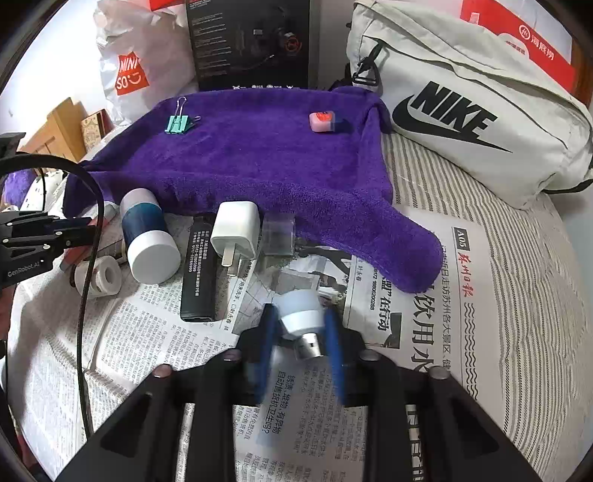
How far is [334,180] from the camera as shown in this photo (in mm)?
189

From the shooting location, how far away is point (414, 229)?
4.67 inches

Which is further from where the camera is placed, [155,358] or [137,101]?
[137,101]

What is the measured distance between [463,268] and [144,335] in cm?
22.4

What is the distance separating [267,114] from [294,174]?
0.14m

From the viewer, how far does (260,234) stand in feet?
0.49

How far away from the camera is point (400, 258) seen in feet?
0.40

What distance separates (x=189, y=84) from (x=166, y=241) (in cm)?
39.0

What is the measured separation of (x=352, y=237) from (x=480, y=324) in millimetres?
110

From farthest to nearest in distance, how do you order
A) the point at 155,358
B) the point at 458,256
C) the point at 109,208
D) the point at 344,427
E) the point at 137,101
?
the point at 137,101, the point at 109,208, the point at 458,256, the point at 155,358, the point at 344,427

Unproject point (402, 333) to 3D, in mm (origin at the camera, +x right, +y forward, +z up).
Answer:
(62, 116, -53)

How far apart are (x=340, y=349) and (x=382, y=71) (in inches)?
11.08

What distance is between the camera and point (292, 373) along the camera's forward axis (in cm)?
10.6

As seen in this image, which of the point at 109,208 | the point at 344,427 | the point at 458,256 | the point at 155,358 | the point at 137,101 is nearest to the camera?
the point at 344,427

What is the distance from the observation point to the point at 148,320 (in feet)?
0.40

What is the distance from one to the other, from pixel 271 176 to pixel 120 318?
0.545 feet

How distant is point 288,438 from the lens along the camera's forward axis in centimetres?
8.1

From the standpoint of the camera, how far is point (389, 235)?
121 millimetres

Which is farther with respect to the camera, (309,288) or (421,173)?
(421,173)

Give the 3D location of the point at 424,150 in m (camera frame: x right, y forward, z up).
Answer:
(0.158, 0.240, 0.116)

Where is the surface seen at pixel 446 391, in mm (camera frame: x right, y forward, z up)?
(48, 49, -47)

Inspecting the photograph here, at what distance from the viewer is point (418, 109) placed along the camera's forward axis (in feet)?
0.66

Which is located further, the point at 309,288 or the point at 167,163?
the point at 167,163
